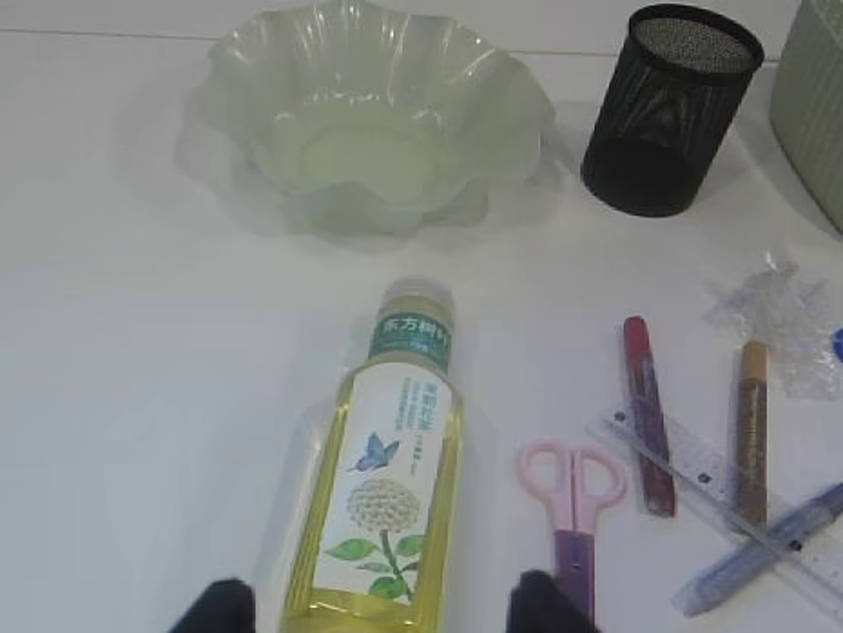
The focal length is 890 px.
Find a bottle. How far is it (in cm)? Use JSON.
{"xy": [367, 584], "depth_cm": 32.6}
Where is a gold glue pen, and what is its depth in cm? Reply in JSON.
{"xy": [753, 367], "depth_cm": 49.5}
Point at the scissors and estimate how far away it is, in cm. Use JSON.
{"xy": [571, 506], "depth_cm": 43.2}
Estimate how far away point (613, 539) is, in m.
0.42
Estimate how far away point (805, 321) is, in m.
0.54
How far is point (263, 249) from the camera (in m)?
0.53
